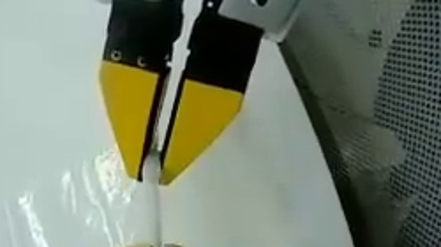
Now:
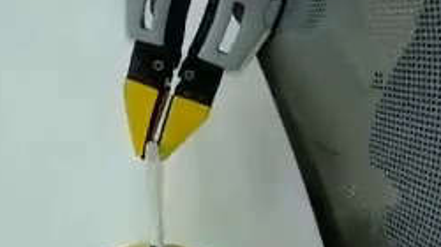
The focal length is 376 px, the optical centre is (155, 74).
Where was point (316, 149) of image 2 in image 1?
[329, 108]
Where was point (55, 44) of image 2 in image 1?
[37, 6]
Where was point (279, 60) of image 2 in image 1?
hidden
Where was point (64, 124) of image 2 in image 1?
[48, 90]
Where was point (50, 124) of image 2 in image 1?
[33, 91]
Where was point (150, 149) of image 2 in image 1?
moved
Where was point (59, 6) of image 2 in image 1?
out of view
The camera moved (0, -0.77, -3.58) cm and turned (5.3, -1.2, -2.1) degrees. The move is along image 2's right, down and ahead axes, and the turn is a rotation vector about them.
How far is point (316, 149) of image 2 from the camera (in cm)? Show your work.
Match in image 1: (329, 108)
Lens distortion: too large to triangulate
Estimated depth ≈ 28.5 cm
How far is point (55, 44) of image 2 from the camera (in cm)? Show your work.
Match in image 1: (37, 6)
Lens distortion: too large to triangulate
Estimated depth ≈ 47.0 cm
